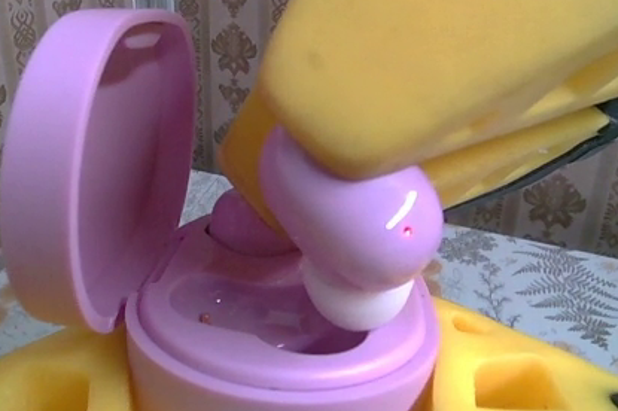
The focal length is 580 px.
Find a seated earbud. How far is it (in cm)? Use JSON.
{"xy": [368, 236], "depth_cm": 5.6}
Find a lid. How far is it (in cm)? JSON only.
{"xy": [100, 134], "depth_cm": 8.0}
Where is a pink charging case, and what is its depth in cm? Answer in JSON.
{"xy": [252, 389], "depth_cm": 5.7}
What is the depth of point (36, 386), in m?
0.067
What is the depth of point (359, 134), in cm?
5.2
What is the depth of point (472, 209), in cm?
72.6
